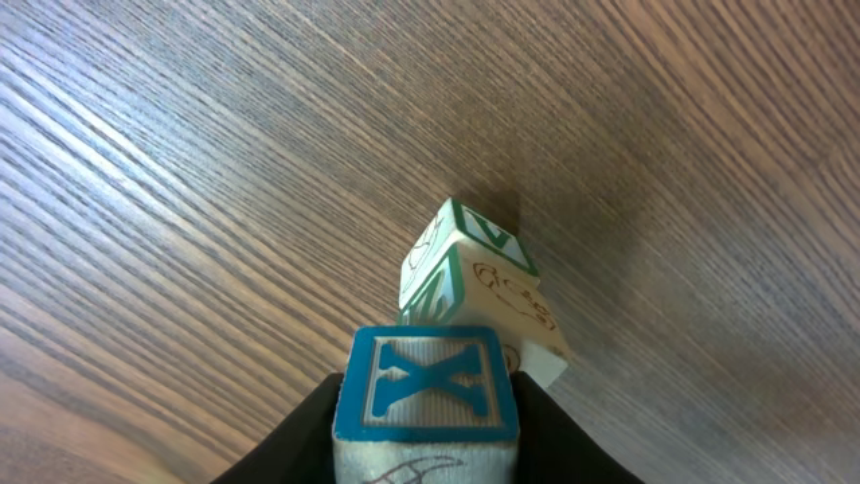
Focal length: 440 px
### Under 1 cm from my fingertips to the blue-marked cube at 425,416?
no

